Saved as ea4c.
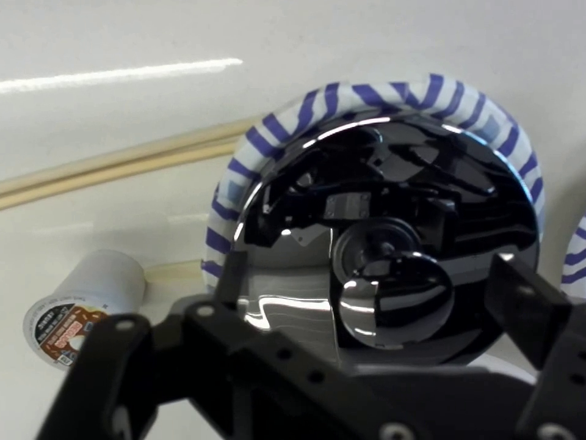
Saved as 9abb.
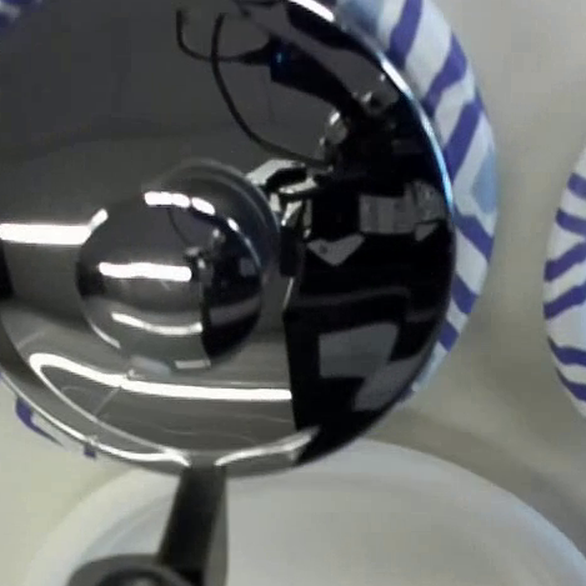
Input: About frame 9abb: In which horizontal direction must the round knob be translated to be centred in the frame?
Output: right
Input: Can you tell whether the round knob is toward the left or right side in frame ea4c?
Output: right
